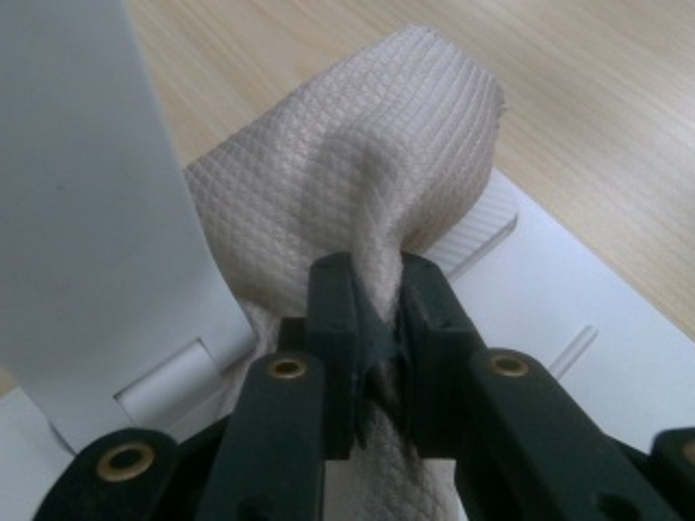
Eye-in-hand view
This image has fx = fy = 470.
From where the picture was taken, the bunched beige waffle-weave cloth at <389, 153> is about 3.5 inches away.
The distance between the lens and pixel <594, 300> is 5.7 inches.
Comparing how far pixel <285, 198> and pixel <528, 294> are from the camera, the farther is pixel <528, 294>.
